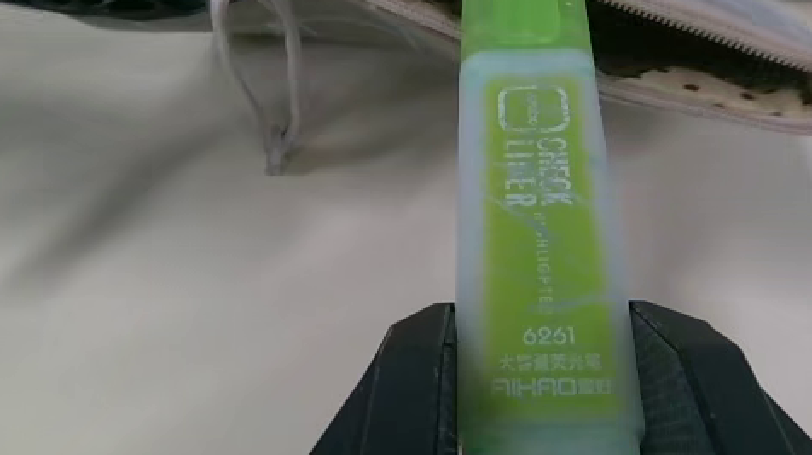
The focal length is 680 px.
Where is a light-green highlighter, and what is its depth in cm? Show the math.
Pixel: (536, 205)
Edge pixels: (459, 220), (609, 215)
Size in the image = √((609 − 459)² + (220 − 215)²) = 150 px
Actual size ≈ 2.2 cm
Distance = focal length × actual size / size in the image = 680 × 2.2 / 150 = 10.0 cm
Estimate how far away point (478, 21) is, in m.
0.121
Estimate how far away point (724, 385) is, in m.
0.070
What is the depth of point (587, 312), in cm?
8.9
